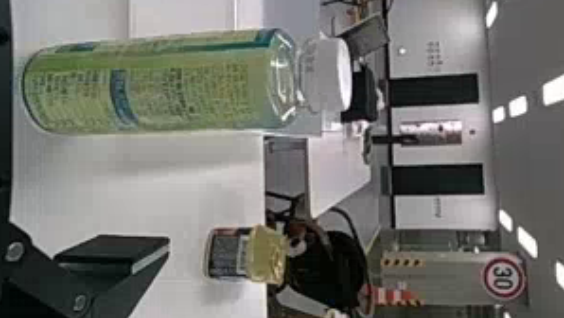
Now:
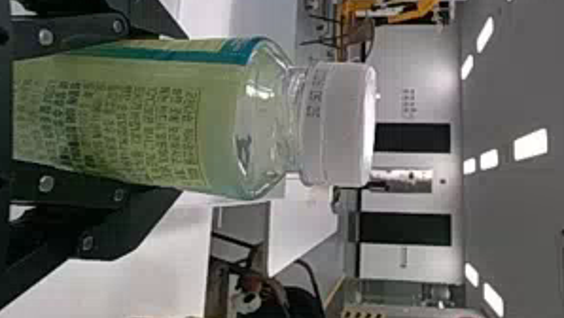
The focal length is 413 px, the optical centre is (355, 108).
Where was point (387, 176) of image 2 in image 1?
[416, 131]
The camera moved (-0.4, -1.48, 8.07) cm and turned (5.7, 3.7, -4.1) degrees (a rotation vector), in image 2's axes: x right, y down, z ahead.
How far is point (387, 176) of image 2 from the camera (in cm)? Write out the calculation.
Match in image 1: (416, 131)
Lens distortion: small
With the camera's turn undone = (416, 131) rotated by (-5.7, -3.7, 4.1) degrees = (386, 176)
Shift in x = 386 − 387 = -1 px, too small to triangulate
Depth ≈ 701.9 cm
